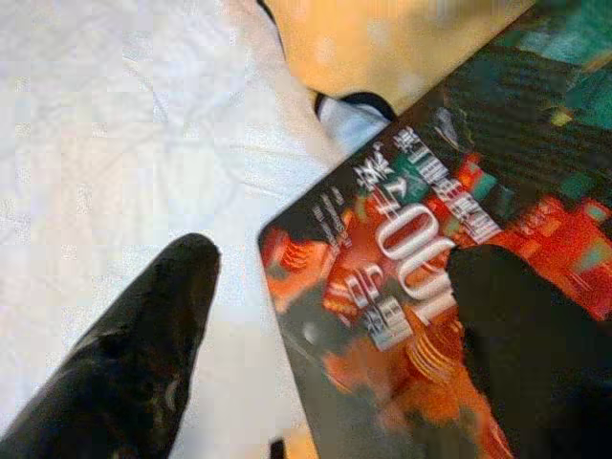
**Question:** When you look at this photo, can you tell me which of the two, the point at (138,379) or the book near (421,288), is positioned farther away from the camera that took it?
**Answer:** book near (421,288)

